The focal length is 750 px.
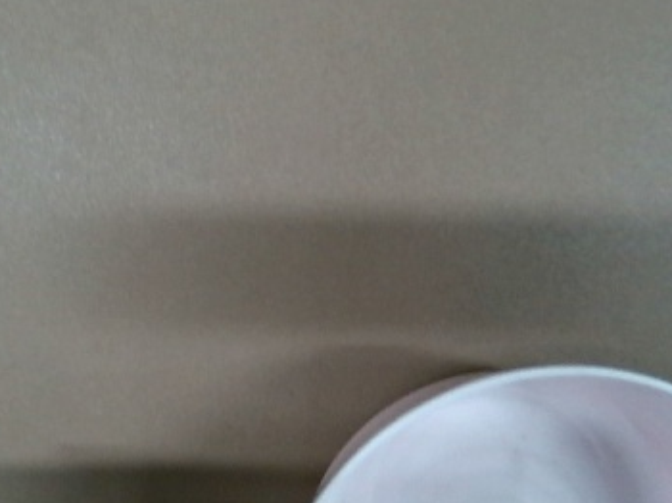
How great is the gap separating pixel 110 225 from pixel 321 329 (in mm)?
59

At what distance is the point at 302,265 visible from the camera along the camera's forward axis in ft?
0.618

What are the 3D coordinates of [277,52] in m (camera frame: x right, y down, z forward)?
(-0.015, -0.050, 0.186)

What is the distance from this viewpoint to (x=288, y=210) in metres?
0.188

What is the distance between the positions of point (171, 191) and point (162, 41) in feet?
0.122

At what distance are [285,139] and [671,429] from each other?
0.377ft

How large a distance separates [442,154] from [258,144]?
0.153 feet

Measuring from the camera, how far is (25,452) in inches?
7.13

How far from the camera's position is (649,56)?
0.649 feet

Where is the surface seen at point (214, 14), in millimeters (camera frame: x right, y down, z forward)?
(-30, -59, 184)

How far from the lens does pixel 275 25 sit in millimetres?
186

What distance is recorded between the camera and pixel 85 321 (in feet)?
0.597

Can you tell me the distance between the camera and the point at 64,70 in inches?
7.06

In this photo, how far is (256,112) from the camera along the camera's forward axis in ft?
0.609

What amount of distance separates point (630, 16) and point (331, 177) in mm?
86

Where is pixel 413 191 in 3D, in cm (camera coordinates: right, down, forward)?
(1.9, -1.5, 19.1)

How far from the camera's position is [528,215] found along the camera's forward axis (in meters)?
0.195

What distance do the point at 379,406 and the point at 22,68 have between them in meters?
0.124
